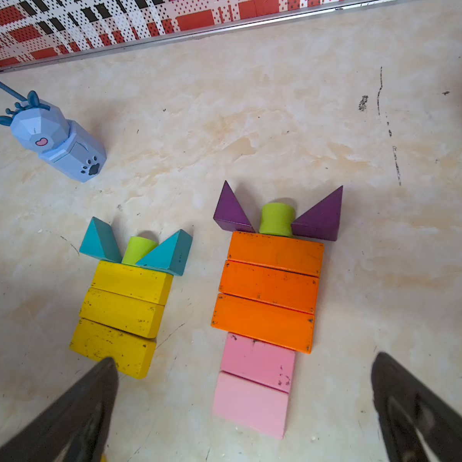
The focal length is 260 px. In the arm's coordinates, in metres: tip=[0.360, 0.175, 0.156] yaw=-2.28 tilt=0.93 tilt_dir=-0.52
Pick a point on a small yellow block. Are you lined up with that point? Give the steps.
Small yellow block: at (138, 283)
Spot straight below the gripper: (280, 368)
Offset right in the image ≈ -0.143 m
Offset up in the image ≈ 0.072 m
Image right, in the arm's axes = (cos(yaw), sin(yaw)) = (cos(-2.28), sin(-2.28)) = (-0.651, -0.759)
Image up, in the arm's axes = (-sin(yaw), cos(yaw)) = (0.759, -0.651)
Move = offset right × image right + offset up × image up = -0.143 × (-0.651, -0.759) + 0.072 × (0.759, -0.651) = (0.148, 0.062) m
Goal = tip + move = (0.360, 0.175) + (0.148, 0.062) = (0.508, 0.237) m
Length of the move = √(0.148² + 0.062²) = 0.160 m
Lined up (within 0.02 m)? 0.160 ≥ 0.02, so no
